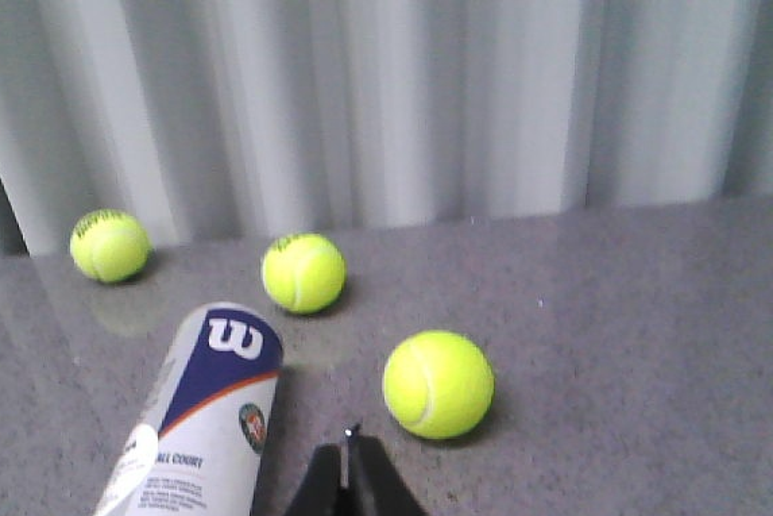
How wide is the loose ball @ 439,385 where the fingers would close on it? around 0.067 meters
